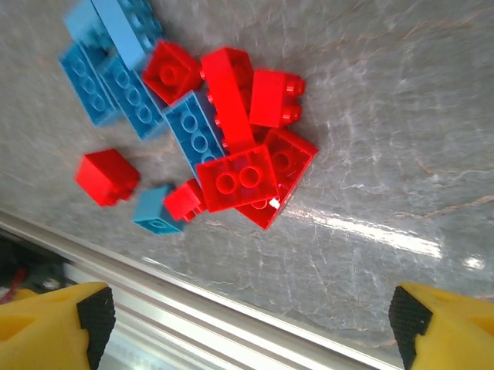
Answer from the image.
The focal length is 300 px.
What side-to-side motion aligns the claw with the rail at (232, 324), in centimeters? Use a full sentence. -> Seen from the wrist camera, the rail at (232, 324) is offset from the fingertips by 1.7 cm left.
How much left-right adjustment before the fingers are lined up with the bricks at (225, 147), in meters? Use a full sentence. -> To be in line with the bricks at (225, 147), the fingertips should slide 0.017 m left.
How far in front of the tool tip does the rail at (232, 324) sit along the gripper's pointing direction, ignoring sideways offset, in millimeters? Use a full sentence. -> The approach depth from the fingertips to the rail at (232, 324) is about 126 mm.
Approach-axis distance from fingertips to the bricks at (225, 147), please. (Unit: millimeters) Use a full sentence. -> Only counting the approach direction, the bricks at (225, 147) is forward of the fingertip plane by 124 mm.
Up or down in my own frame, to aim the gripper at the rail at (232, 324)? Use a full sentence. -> To aim directly at the rail at (232, 324), the end effector must shift, in its own frame, down.
